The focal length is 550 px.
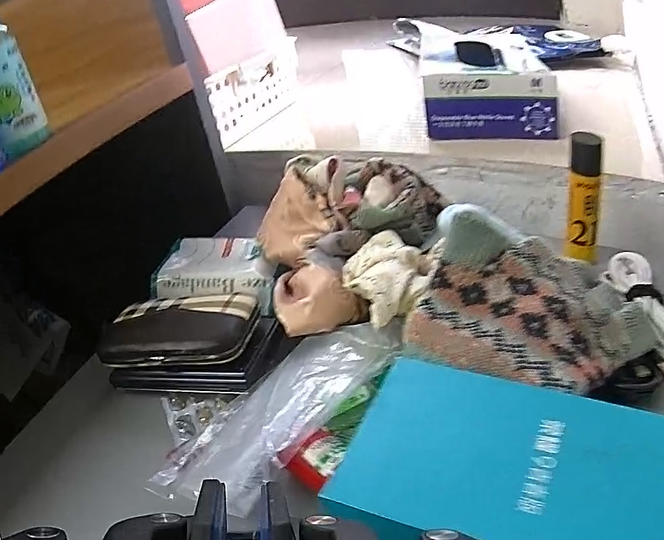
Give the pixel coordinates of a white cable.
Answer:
(649, 301)

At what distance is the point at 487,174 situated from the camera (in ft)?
1.558

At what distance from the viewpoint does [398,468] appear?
21.9cm

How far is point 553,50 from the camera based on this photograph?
2.487ft

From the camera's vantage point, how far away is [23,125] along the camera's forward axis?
0.340 meters

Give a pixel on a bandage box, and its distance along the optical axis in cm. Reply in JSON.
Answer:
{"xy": [213, 267], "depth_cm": 40.5}

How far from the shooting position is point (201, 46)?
1.725 ft

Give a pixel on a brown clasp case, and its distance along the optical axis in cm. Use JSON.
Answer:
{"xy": [183, 331], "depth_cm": 33.3}

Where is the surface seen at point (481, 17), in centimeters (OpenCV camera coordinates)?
(35.5, -57.9, 116.0)

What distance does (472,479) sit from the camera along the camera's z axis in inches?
8.22

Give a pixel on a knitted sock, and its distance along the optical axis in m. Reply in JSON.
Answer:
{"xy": [514, 308], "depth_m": 0.288}

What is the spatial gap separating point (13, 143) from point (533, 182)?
15.98 inches

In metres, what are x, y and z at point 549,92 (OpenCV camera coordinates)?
(0.200, -0.165, 0.466)

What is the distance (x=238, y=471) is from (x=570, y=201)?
0.979 feet

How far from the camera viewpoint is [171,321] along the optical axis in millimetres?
342

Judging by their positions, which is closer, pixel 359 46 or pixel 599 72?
pixel 599 72

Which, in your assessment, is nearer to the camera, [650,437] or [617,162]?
[650,437]

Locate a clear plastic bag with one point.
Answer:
[288, 406]

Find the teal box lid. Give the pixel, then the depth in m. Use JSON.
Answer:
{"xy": [529, 474], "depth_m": 0.206}

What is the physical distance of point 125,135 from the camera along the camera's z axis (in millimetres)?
504

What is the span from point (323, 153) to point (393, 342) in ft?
0.841

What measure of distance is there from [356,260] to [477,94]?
9.06 inches

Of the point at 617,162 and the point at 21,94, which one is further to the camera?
the point at 617,162
